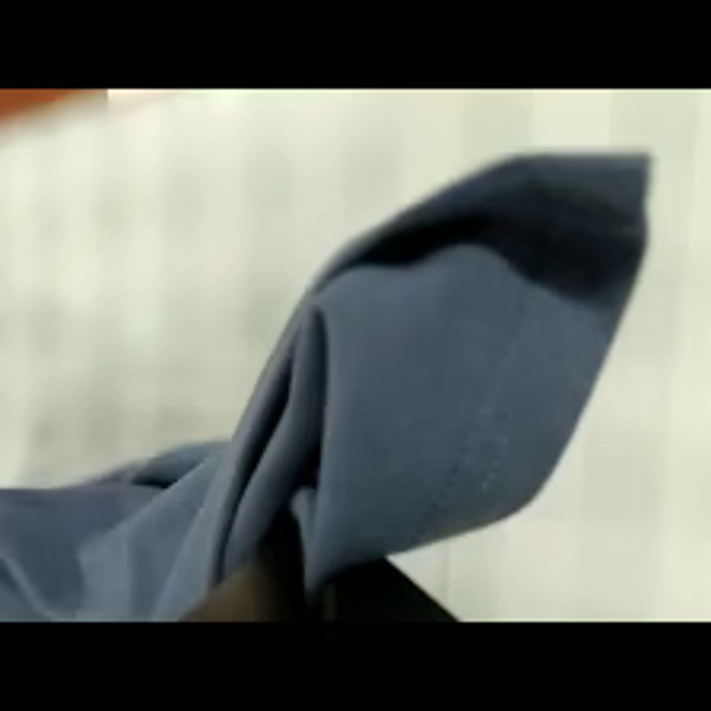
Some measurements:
I wonder if pixel (x=445, y=569) is further away from the camera than pixel (x=636, y=363).
Yes
Pixel (x=636, y=363) and pixel (x=445, y=569): distance?
~158 millimetres
Ranking pixel (x=563, y=528) and pixel (x=20, y=433) by distance from the camera, which comes out farther?
Pixel (x=20, y=433)
